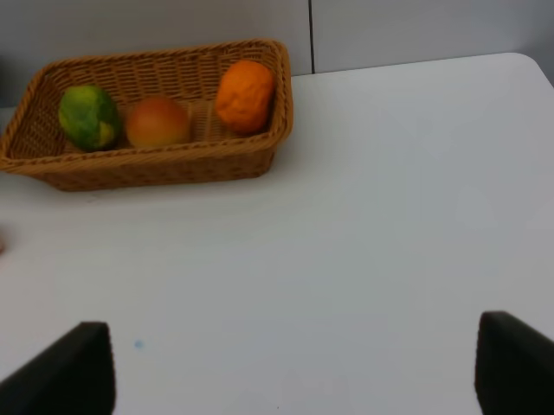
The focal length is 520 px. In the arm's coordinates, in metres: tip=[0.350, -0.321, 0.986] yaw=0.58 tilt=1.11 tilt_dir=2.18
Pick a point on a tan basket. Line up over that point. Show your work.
Tan basket: at (173, 166)
Where the gripper would land: below the image
Error right in the image ≈ -0.120 m
Error up in the image ≈ 0.318 m
Image right, in the arm's axes = (cos(yaw), sin(yaw)) = (cos(0.58), sin(0.58)) = (0.836, 0.548)
Image up, in the arm's axes = (-sin(yaw), cos(yaw)) = (-0.548, 0.836)
Move = error right × image right + error up × image up = -0.120 × (0.836, 0.548) + 0.318 × (-0.548, 0.836) = (-0.275, 0.200) m
New position = tip + move = (0.350, -0.321) + (-0.275, 0.200) = (0.075, -0.121) m
Length of the move = √((-0.275)² + 0.200²) = 0.340 m
Lined up already (within 0.02 m)? 0.340 ≥ 0.02, so no
